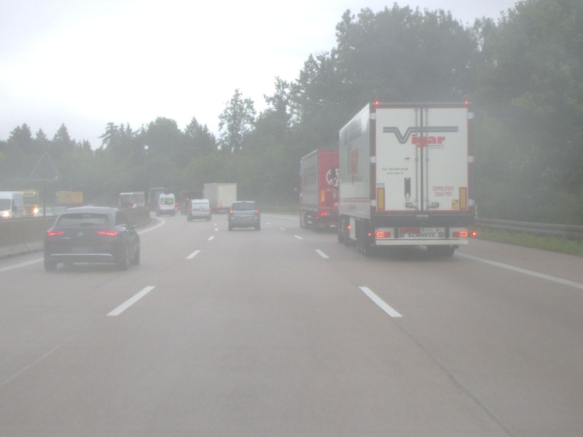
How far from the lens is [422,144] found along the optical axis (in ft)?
104

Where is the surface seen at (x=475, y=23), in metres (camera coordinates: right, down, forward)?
(4.45, -4.67, 31.32)

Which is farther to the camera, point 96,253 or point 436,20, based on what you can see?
point 436,20

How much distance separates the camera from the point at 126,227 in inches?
1037

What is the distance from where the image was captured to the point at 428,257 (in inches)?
1246

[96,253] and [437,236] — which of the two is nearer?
[96,253]

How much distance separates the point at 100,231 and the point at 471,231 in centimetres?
984

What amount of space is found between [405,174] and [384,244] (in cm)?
176

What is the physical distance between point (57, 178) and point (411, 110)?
2153 centimetres

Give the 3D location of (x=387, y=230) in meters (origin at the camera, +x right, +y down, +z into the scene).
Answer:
(2.35, 0.28, 31.68)

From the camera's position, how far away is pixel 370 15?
3139 cm

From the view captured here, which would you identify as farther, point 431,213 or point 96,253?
point 431,213

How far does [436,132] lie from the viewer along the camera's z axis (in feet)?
104

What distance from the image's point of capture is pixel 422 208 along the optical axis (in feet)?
104

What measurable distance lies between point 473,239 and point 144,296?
13218 millimetres

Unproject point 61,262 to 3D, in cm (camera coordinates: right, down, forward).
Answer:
(-463, 88, 2607)

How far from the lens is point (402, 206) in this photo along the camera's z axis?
3154cm

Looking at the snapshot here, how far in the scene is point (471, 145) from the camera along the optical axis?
3156 centimetres

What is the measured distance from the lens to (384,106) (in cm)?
3147

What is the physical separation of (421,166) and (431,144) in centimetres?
58

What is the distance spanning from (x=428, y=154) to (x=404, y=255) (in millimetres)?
2535
